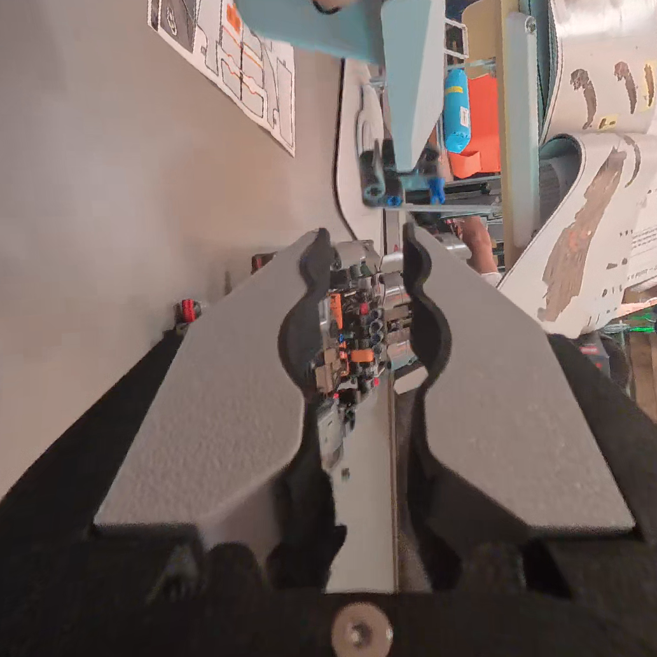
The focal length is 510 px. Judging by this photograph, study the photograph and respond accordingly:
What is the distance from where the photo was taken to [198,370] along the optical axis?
8.8 centimetres

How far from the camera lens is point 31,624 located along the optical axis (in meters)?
0.059

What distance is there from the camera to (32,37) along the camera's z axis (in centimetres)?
16.1

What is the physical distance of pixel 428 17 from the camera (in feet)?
0.397

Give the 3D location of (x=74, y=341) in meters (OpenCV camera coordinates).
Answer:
(-0.083, 0.003, 0.179)

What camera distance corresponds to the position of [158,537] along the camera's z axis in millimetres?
67

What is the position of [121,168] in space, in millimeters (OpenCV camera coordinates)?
(-78, -63, 199)

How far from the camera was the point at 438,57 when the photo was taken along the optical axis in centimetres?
13.6

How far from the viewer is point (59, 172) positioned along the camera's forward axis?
6.75 inches

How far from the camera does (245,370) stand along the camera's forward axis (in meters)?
0.088

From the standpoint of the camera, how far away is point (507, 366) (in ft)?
0.281

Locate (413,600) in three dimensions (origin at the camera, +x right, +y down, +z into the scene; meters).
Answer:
(0.009, 0.027, 0.054)
